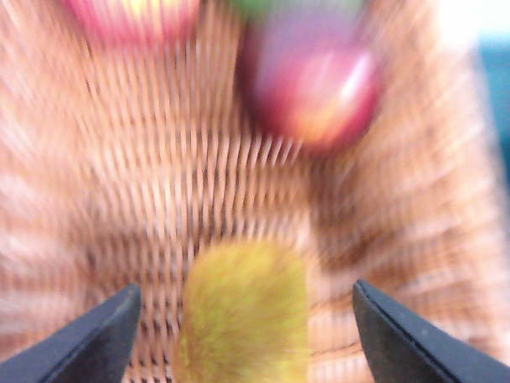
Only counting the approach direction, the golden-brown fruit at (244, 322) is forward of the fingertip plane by 0.007 m.
